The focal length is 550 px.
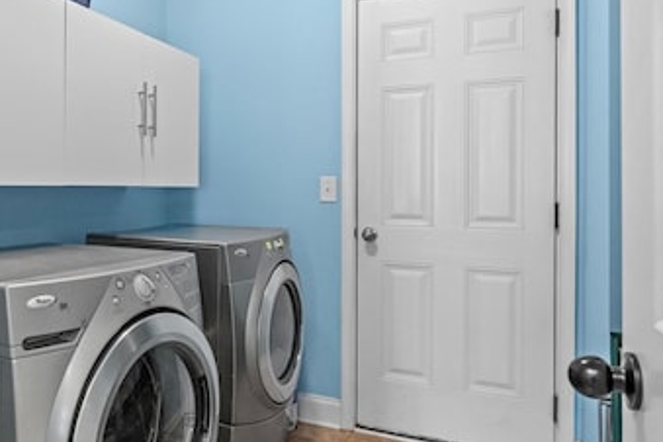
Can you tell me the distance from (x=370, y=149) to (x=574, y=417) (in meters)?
1.36

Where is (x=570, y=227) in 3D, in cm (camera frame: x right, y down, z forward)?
(91, 2, 245)

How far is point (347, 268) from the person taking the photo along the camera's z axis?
2.67m

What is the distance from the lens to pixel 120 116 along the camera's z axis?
6.43ft

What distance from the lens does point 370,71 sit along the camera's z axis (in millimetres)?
2626

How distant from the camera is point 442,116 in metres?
2.57

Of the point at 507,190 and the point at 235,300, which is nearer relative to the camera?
the point at 235,300

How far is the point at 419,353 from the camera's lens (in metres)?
2.68

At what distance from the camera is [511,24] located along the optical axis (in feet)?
8.14

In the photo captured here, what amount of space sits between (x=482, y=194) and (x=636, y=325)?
71.3 inches

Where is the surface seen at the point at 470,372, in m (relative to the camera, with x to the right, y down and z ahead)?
(0.57, 0.65, 2.62)

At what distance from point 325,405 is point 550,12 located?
199 cm

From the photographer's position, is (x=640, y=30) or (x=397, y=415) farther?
(x=397, y=415)

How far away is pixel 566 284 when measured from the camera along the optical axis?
2.49m

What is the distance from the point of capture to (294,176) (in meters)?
2.73

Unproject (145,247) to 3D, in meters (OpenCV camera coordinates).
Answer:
(-0.71, 0.10, 2.01)

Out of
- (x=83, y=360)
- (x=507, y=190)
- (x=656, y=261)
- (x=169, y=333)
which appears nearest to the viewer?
(x=656, y=261)

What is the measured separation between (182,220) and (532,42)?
1820mm

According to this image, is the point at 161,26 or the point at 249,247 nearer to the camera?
the point at 249,247

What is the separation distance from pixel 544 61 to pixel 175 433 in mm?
2022

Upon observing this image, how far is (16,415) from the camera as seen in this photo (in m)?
1.02

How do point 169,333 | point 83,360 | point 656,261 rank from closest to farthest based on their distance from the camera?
1. point 656,261
2. point 83,360
3. point 169,333

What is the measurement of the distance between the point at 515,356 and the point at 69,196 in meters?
2.00
